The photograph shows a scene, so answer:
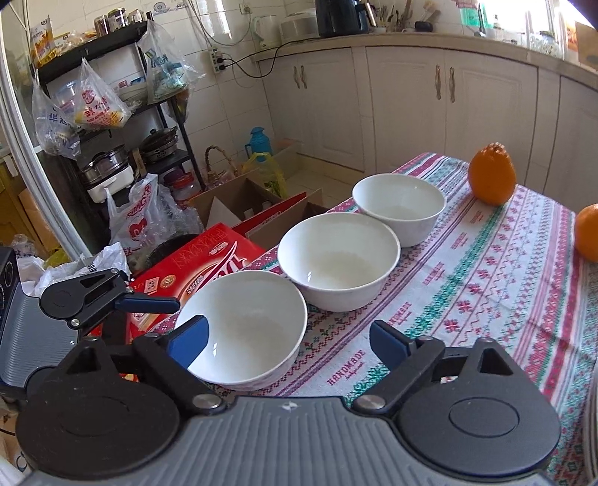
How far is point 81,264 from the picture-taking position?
69.5cm

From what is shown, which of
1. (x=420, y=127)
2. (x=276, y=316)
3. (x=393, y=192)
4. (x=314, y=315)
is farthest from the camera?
(x=420, y=127)

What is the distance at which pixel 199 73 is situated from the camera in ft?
3.21

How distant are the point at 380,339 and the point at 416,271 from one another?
0.18 metres

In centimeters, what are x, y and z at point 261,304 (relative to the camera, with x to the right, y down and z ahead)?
(-2.5, 4.3, 24.9)

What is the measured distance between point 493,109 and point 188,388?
3.721ft

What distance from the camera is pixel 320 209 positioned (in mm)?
803

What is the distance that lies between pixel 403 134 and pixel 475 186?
2.980 feet

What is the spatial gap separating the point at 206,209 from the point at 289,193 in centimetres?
67.4

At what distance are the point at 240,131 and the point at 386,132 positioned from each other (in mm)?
956

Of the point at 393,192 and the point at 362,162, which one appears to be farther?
the point at 362,162

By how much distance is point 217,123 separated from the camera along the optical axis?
155.7 cm

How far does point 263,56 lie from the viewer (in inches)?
54.87

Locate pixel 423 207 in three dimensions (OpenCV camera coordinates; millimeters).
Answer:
(167, -62, 314)

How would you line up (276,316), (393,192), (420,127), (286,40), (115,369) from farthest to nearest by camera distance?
1. (286,40)
2. (420,127)
3. (393,192)
4. (276,316)
5. (115,369)

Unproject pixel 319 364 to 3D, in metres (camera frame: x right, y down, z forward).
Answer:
(0.026, 0.092, 0.227)

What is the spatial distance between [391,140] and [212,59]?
1.13 meters

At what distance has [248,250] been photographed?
0.58 m

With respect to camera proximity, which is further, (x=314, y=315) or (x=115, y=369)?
(x=314, y=315)

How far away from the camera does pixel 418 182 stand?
321 millimetres

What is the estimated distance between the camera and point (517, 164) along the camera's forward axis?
731 millimetres

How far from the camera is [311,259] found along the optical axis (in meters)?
0.29

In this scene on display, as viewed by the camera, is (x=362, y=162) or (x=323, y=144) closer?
(x=362, y=162)
